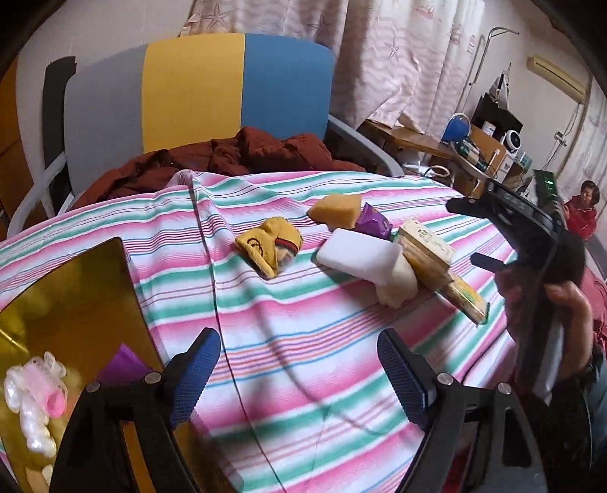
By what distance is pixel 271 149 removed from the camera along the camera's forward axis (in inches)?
20.47

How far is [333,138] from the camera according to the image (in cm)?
93.7

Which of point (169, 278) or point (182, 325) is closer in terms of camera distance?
point (182, 325)

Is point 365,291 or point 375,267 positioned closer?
point 375,267

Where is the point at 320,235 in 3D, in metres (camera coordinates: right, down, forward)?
(0.031, -0.042, 0.334)

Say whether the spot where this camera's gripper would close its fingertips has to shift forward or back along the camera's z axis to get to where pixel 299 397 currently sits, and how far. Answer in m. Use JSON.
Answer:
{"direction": "forward", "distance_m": 0.054}

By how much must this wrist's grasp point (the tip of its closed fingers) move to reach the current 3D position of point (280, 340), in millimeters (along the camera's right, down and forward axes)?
(-17, 36, 79)

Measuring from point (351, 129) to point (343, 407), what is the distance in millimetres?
927

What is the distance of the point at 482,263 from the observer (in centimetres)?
23.8

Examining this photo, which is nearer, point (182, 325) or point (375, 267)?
point (182, 325)

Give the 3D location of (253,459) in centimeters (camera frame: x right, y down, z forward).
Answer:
(-3.7, 15.8, 13.9)

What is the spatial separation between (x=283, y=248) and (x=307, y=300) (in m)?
0.064

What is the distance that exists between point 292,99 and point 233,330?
0.888 meters

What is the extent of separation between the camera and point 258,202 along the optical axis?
14.01 inches

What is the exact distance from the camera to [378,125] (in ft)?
2.849

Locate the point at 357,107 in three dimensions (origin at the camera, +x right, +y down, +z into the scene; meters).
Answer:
(0.255, -0.678, 0.820)

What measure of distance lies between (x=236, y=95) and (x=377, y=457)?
3.221ft

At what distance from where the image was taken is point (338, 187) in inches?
16.70

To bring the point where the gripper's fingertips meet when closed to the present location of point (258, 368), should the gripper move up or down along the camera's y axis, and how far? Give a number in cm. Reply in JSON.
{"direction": "down", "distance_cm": 5.9}

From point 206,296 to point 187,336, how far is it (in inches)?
1.99

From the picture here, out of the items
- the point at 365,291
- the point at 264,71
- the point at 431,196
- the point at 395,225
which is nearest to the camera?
the point at 365,291

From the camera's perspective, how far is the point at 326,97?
78.8 centimetres

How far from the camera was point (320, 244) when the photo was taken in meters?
0.324

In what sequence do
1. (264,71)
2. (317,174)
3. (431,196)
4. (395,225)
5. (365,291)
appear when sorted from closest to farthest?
(365,291) < (395,225) < (317,174) < (431,196) < (264,71)

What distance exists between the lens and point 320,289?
0.902 ft

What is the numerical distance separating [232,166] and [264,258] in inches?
18.76

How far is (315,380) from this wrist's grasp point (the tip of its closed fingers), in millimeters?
97
